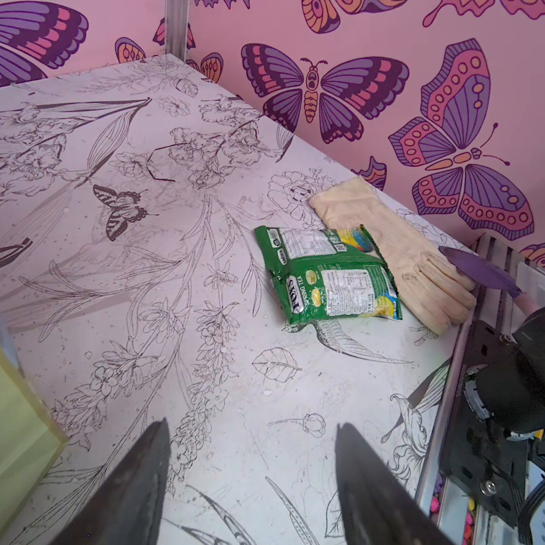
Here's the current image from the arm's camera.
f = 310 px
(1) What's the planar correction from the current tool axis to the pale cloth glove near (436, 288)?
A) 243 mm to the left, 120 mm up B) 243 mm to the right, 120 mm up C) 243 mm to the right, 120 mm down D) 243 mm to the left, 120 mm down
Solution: C
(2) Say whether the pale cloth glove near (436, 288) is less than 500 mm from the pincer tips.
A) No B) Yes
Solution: B
